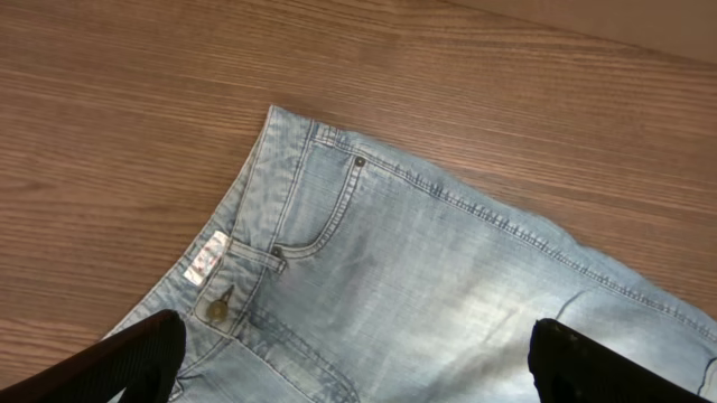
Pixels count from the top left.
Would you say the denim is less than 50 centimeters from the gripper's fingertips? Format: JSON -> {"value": true}
